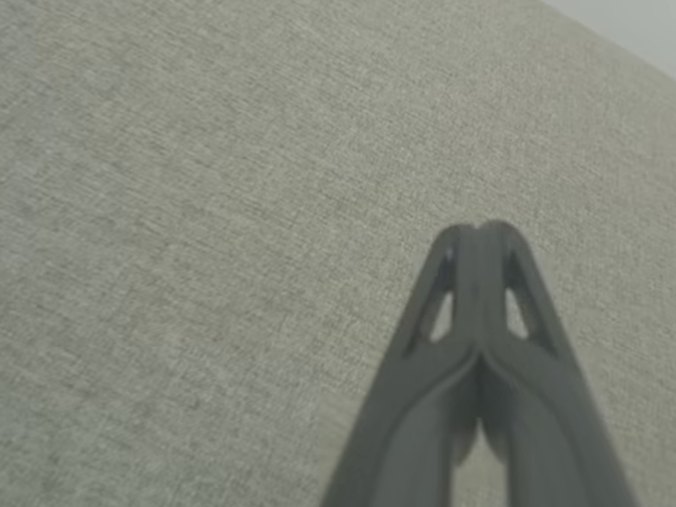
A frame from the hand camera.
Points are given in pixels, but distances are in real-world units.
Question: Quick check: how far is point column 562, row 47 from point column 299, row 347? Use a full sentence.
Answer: The direct distance between point column 562, row 47 and point column 299, row 347 works out to 25.5 cm.

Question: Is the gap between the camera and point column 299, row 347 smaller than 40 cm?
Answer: Yes

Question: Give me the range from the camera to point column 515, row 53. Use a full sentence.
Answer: From where the picture was taken, point column 515, row 53 is about 35.3 cm away.

